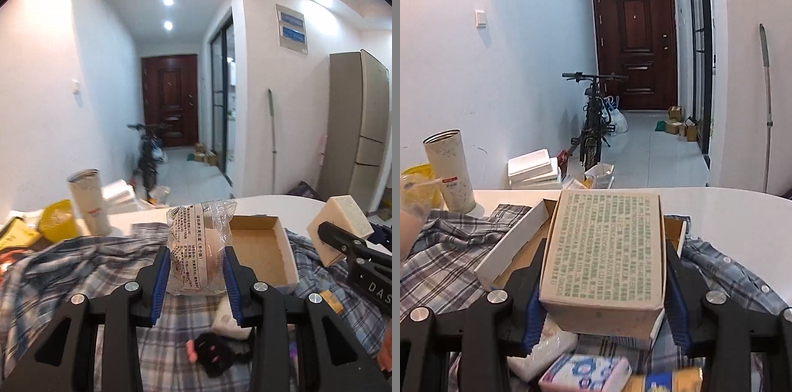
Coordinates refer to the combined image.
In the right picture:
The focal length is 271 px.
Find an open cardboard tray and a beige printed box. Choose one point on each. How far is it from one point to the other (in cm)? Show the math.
Open cardboard tray: pixel (509, 250), depth: about 37.5 cm
Beige printed box: pixel (604, 248), depth: about 9.0 cm
Gap across the image: about 16.3 cm
Depth gap = 37.5 - 9.0 = 28.5 cm
Distance = sqrt(gap across the image^2 + depth gap^2) = sqrt(16.3^2 + 28.5^2) = 32.8 cm
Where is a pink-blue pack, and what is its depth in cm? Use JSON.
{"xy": [586, 373], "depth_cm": 18.9}
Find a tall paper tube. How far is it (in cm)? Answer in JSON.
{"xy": [450, 170], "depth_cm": 46.9}
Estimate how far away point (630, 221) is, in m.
0.096
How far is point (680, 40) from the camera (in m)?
3.274
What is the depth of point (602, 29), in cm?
362.1
